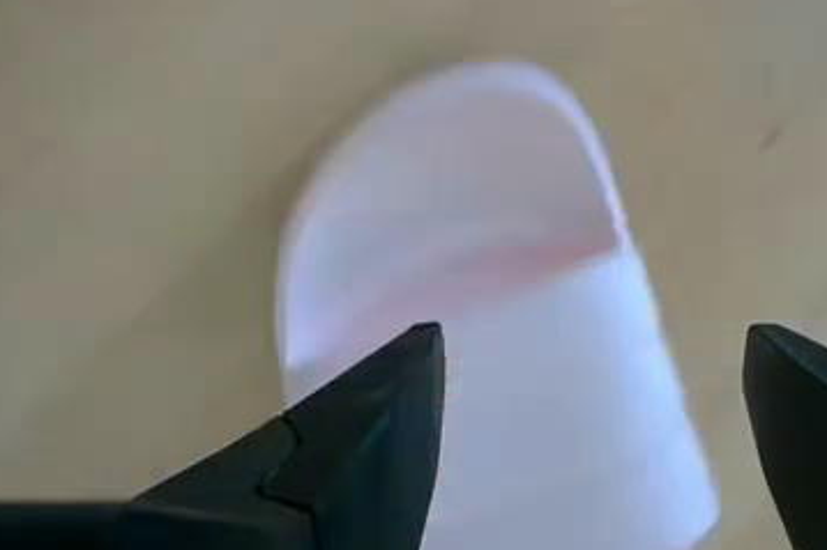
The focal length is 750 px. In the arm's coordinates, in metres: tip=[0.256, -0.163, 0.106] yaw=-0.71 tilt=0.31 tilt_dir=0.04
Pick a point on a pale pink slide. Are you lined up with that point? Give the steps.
Pale pink slide: pixel (457, 228)
Where the gripper would land: (455, 241)
Gap right in the image ~ 0.001 m
Gap up in the image ~ 0.003 m
Image right, in the arm's axes = (cos(yaw), sin(yaw)) = (cos(-0.71), sin(-0.71)) = (0.758, -0.652)
Image up, in the arm's axes = (-sin(yaw), cos(yaw)) = (0.652, 0.758)
Move = gap right * image right + gap up * image up = 0.001 * (0.758, -0.652) + 0.003 * (0.652, 0.758) = (0.003, 0.002) m
New position = tip + move = (0.256, -0.163) + (0.003, 0.002) = (0.259, -0.161) m
Distance to move = sqrt(0.003**2 + 0.002**2) = 0.004 m
Lined up (within 0.02 m)? 0.004 < 0.02, so yes
